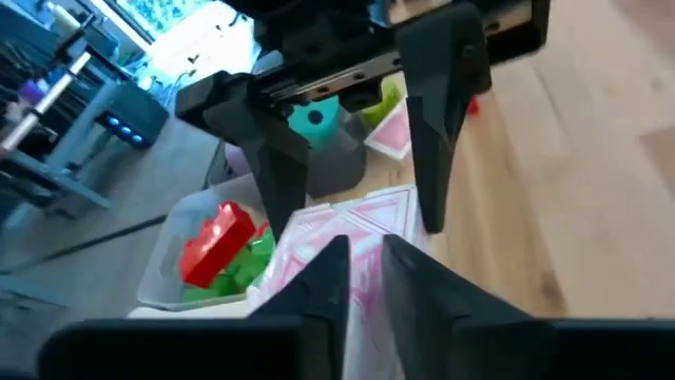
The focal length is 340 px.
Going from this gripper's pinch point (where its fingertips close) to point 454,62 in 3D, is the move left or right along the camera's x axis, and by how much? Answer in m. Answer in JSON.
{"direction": "right", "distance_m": 0.032}

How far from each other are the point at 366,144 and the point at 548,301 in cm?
25.1

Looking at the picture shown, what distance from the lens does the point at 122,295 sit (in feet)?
7.310

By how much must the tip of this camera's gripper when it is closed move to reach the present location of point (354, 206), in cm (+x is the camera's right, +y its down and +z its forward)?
(-0.4, -1.4, 2.1)

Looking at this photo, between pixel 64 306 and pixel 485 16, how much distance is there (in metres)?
3.350

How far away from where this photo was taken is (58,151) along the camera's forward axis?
2.963 m

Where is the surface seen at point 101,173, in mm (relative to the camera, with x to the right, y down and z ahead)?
(-2589, -215, 3680)

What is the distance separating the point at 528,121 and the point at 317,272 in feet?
1.054

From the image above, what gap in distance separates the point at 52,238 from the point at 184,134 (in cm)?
185.4

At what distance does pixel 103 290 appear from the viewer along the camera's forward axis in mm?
2383

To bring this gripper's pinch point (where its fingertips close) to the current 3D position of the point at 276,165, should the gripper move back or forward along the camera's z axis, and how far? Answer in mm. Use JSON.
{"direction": "forward", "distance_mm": 53}

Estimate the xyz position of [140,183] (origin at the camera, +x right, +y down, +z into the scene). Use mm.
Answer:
(-1796, -93, 3063)

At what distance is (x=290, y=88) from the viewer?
0.170 meters

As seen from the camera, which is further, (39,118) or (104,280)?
(39,118)

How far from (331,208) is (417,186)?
0.116ft

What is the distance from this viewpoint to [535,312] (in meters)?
0.242

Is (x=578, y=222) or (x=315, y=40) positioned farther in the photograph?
(x=578, y=222)

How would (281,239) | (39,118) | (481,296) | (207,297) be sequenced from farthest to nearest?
(39,118) → (207,297) → (281,239) → (481,296)

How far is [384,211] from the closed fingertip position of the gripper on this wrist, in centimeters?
1.8

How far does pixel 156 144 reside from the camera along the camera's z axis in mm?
3385

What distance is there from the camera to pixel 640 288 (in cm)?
21.8

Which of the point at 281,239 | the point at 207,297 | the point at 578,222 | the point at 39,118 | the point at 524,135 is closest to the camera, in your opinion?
the point at 281,239

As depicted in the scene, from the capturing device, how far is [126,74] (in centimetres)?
345.7

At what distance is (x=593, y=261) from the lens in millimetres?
240

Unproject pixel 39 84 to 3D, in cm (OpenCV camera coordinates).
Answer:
(-256.0, -92.4, 288.1)

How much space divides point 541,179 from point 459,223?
0.254 ft

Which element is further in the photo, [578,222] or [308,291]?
[578,222]
